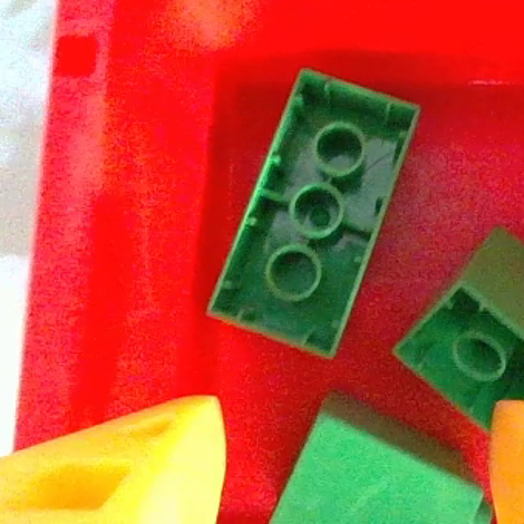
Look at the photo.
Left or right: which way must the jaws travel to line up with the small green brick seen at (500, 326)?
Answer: right
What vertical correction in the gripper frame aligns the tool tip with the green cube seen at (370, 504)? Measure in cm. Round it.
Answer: down by 4 cm
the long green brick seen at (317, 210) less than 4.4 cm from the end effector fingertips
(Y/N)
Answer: N
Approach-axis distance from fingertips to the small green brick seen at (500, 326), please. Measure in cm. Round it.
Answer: approx. 4 cm
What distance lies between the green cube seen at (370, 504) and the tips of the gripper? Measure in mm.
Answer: approx. 43 mm
